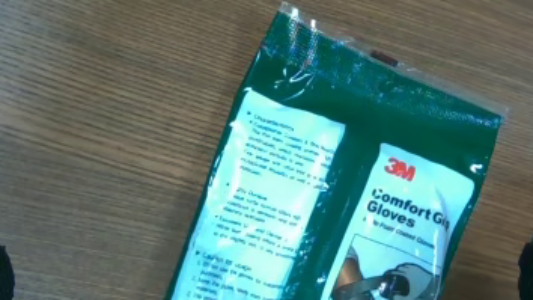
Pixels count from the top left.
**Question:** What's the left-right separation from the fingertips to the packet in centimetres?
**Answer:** right by 4.1 cm

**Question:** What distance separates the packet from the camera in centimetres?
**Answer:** 23.7 cm

